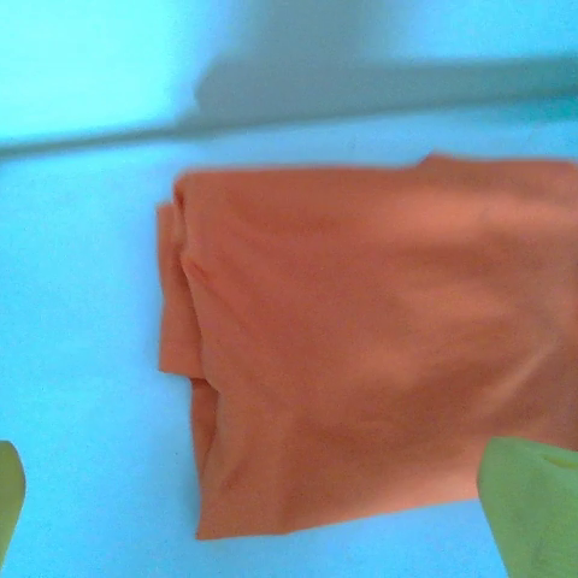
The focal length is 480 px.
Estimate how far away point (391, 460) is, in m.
0.253
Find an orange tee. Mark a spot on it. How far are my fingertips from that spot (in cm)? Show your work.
Where the fingertips would meet: at (249, 464), depth ≈ 9.4 cm
Orange tee: at (385, 361), depth ≈ 26.3 cm
Ahead = object depth − fingertip depth = 26.3 − 9.4 = 16.9 cm
Right of the fingertips ≈ 7.9 cm
Down from the fingertips ≈ 0.6 cm
Distance = √(ahead² + right² + down²) = √(16.9² + 7.9² + 0.6²) = 18.7 cm
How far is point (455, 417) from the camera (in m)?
0.255
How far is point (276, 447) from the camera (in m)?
0.251
